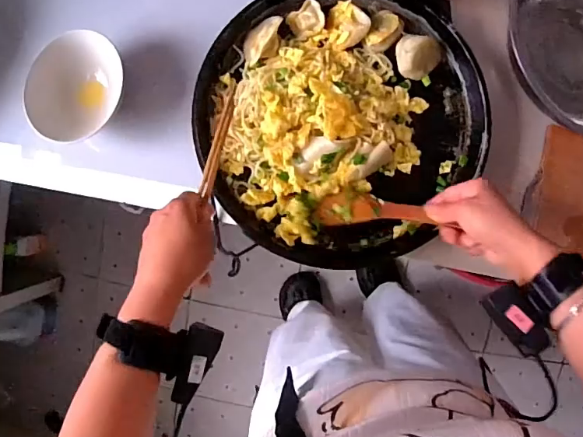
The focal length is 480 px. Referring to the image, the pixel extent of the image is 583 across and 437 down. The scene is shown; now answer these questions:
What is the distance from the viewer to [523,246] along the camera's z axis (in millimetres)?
382

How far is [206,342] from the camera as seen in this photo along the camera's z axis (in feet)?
1.252

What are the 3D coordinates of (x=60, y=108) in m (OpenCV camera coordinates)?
(-0.287, -0.140, 0.535)

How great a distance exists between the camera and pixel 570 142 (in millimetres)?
569

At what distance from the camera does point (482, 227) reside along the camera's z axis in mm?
416

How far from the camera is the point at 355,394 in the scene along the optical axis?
0.441 m

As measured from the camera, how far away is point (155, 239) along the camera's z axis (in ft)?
1.327

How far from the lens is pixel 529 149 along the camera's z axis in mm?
582

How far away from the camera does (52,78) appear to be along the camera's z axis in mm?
523

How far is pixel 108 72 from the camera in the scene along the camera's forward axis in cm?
53.0
